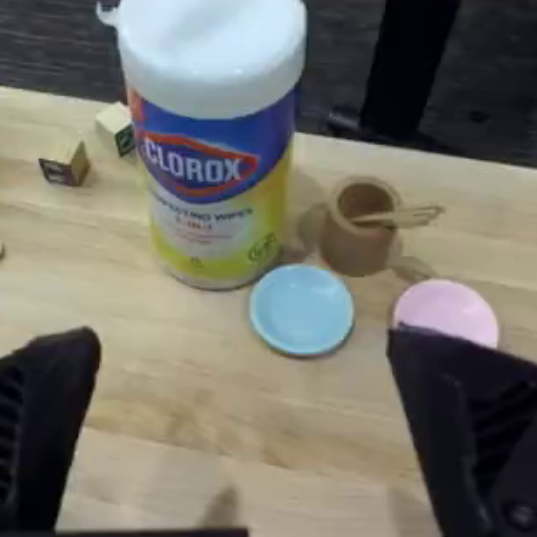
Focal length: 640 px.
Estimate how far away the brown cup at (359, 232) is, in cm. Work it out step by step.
Actual size ≈ 7.7 cm
Edge pixels: (350, 274), (371, 179)
Size in the image = sqrt((371 - 350)^2 + (274 - 179)^2) = 97 px
Distance from the camera = focal length * actual size / size in the image = 640 * 7.7 / 97 = 50.8 cm
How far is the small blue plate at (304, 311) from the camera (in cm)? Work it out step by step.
Actual size ≈ 7.8 cm
Edge pixels: (250, 311), (353, 311)
Size in the image = 353 - 250 = 103 px
Distance from the camera = focal length * actual size / size in the image = 640 * 7.8 / 103 = 48.5 cm
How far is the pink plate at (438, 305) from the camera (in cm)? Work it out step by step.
Actual size ≈ 7.5 cm
Edge pixels: (399, 297), (496, 320)
Size in the image = sqrt((496 - 399)^2 + (320 - 297)^2) = 100 px
Distance from the camera = focal length * actual size / size in the image = 640 * 7.5 / 100 = 48.0 cm
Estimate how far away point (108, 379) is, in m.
0.471
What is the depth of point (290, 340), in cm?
47.8
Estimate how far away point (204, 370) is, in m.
0.475
